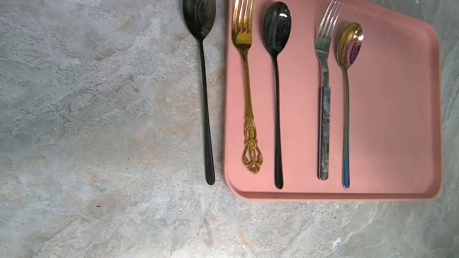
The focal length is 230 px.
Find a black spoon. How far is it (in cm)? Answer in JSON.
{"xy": [198, 3], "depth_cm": 25.8}
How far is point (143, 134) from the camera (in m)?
0.25
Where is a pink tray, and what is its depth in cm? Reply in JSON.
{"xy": [394, 71], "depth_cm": 36.9}
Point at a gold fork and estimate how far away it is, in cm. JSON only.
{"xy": [244, 2], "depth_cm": 28.7}
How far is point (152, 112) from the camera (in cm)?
25.2
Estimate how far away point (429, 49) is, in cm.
40.3
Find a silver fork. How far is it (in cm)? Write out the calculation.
Location: (327, 25)
Opposite edges: (317, 151), (330, 2)
Size in the image = √((330 − 317)² + (151 − 2)²) = 150 px
Physical size ≈ 20.2 cm
Distance = focal length × physical size / size in the image = 230 × 20.2 / 150 = 31.0 cm
